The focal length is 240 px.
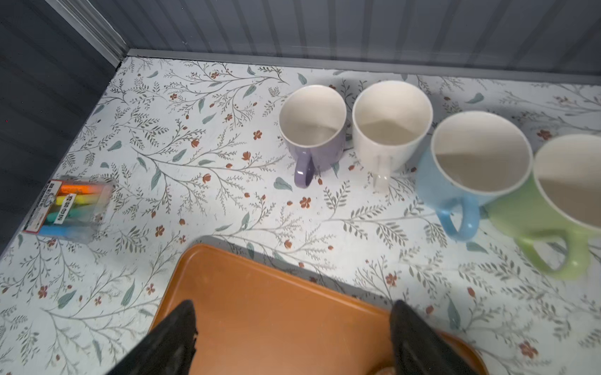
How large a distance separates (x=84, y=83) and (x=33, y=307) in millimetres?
451

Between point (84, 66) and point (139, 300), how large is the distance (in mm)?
534

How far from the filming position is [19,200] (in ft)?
1.536

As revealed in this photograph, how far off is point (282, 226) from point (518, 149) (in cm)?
27.2

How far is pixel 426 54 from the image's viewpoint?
0.398 metres

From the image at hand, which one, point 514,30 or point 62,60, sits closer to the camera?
point 514,30

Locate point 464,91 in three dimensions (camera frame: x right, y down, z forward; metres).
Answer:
(0.248, -0.137, 0.362)

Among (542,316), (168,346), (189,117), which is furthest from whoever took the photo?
(189,117)

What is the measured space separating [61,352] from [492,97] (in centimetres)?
70.9

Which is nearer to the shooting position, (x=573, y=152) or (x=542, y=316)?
(x=573, y=152)

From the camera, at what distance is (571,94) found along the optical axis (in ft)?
1.097

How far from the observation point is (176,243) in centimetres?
36.1

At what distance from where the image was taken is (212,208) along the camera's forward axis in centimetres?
37.0

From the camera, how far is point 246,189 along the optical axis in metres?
0.371

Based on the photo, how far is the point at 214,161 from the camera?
0.398m

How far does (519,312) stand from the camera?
269mm

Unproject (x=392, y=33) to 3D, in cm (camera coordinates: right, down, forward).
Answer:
(14.7, -23.4, 37.9)

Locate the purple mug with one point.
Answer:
(312,132)
